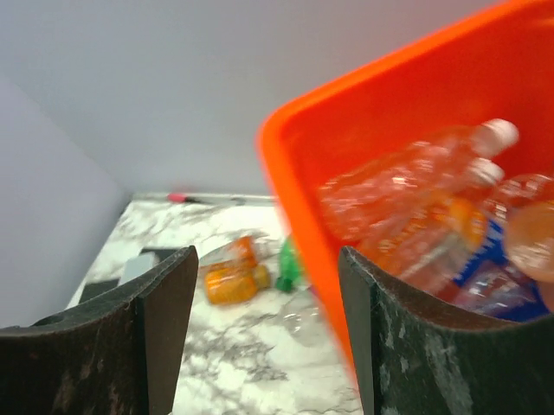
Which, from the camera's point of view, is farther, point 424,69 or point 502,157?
point 502,157

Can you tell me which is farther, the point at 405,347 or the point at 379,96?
the point at 379,96

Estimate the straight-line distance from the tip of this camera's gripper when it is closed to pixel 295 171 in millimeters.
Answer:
130

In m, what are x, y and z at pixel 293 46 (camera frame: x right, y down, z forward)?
(0.020, -0.226, 0.466)

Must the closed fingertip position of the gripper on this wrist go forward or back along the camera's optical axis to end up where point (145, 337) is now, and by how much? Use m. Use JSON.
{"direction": "back", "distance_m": 0.057}

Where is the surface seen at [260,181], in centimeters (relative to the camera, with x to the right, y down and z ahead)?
(-4.1, -6.3, 74.6)

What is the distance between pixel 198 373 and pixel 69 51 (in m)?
0.601

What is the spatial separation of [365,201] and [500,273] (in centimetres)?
13.3

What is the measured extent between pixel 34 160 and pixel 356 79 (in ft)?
2.450

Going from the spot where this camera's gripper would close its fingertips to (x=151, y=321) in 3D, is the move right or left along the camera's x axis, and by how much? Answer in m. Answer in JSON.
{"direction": "left", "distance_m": 0.031}

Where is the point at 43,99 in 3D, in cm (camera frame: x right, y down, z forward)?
(-50.3, -23.5, 71.4)

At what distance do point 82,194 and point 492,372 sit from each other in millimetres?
952

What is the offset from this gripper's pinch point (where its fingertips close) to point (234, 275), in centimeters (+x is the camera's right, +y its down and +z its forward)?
(-7.5, 9.7, 45.6)

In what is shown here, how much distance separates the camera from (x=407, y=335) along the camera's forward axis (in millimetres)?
69

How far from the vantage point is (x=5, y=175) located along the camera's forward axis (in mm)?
685

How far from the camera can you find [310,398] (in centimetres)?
50.3

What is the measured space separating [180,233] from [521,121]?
66.9 centimetres

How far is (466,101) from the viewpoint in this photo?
33.9 cm

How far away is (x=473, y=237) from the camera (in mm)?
315

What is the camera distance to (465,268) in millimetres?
300

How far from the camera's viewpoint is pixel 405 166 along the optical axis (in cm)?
35.6

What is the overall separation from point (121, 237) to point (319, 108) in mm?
713

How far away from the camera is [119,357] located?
0.078m

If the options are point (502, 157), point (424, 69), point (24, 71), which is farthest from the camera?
point (24, 71)

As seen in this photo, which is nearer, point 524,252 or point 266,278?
point 524,252

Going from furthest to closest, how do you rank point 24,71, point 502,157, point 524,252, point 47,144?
point 47,144, point 24,71, point 502,157, point 524,252

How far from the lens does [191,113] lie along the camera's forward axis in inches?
24.90
